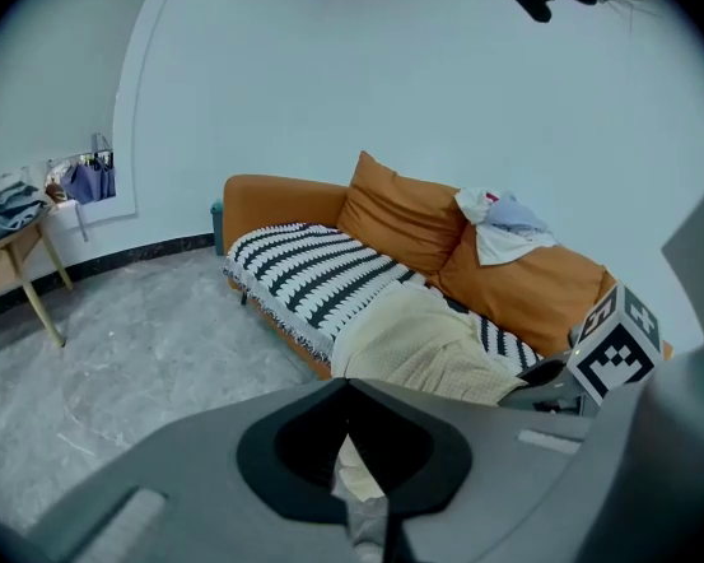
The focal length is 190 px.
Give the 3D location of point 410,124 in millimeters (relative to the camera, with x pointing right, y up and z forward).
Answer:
(274, 726, 726)

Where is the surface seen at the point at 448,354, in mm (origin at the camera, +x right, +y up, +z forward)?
(151, -113, 271)

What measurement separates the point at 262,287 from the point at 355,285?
0.724 feet

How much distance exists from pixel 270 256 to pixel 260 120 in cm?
103.7

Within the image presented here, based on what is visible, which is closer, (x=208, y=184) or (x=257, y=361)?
(x=257, y=361)

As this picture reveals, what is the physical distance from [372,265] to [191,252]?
1.11m

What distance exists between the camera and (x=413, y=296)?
41.1 cm

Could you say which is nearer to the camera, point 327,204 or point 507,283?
point 507,283

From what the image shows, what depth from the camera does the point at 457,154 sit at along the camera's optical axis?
26.15 inches

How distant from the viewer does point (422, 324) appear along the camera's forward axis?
34.5 centimetres

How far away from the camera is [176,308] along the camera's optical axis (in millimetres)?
626

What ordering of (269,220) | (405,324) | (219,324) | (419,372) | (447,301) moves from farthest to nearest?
(219,324)
(269,220)
(447,301)
(405,324)
(419,372)

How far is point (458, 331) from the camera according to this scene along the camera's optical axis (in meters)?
0.34

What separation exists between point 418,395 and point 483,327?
0.50 meters

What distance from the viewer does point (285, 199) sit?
0.59 meters

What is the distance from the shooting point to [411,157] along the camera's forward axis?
777 millimetres

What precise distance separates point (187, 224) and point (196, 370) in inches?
34.14

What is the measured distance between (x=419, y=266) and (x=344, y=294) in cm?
33.3

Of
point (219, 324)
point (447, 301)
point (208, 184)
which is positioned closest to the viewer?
point (447, 301)

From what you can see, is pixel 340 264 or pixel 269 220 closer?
pixel 340 264

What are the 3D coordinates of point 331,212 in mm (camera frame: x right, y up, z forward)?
(-85, 294, 782)

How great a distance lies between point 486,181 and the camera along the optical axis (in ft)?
2.07

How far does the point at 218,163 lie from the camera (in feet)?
2.76
